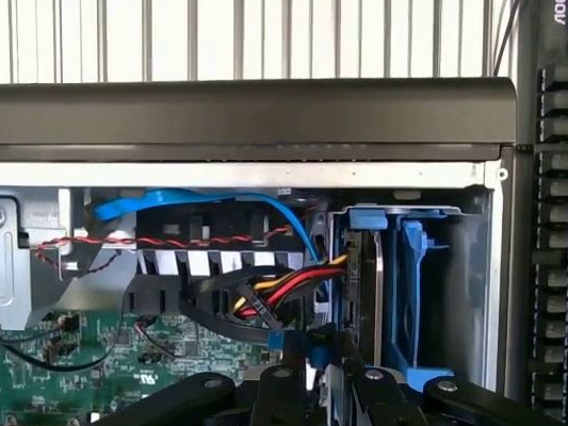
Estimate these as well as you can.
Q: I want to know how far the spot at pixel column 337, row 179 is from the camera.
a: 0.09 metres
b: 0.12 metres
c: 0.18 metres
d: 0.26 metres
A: c
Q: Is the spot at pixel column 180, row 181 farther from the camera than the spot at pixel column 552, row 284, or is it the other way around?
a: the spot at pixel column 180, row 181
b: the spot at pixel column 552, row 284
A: b
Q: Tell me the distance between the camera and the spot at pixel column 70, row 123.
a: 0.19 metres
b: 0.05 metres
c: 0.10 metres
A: a
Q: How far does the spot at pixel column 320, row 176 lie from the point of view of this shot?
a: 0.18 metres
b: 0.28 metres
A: a
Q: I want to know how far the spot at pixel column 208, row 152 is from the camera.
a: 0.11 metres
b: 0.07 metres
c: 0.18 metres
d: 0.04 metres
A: c
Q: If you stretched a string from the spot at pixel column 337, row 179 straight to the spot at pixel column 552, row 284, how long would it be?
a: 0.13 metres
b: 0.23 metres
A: b
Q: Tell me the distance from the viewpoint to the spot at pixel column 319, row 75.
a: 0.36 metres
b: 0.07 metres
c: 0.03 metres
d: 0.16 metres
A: a
